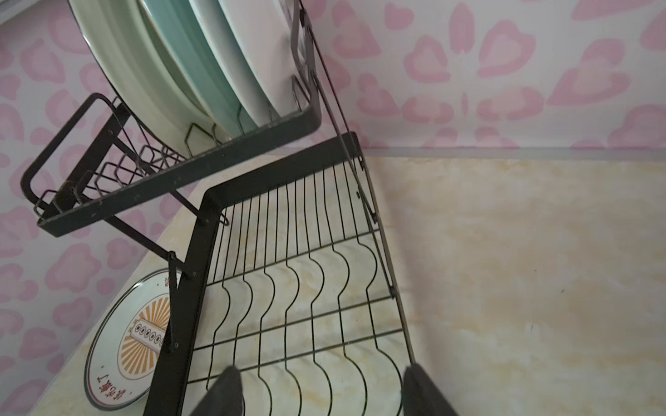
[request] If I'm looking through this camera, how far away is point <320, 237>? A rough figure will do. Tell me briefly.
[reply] Looks like 45 centimeters.
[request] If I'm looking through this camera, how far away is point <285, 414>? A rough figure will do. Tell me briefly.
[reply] Looks like 33 centimeters.
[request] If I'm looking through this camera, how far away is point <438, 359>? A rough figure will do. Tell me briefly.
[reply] Looks like 31 centimeters.
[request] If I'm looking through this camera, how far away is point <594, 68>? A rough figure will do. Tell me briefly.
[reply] Looks like 35 centimeters.
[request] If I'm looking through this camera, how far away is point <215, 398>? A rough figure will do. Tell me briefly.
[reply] Looks like 8 centimeters.
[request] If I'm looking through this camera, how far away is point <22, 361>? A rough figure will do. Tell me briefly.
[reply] Looks like 51 centimeters.
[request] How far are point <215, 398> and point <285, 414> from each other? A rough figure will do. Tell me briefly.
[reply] Roughly 30 centimeters in a straight line.
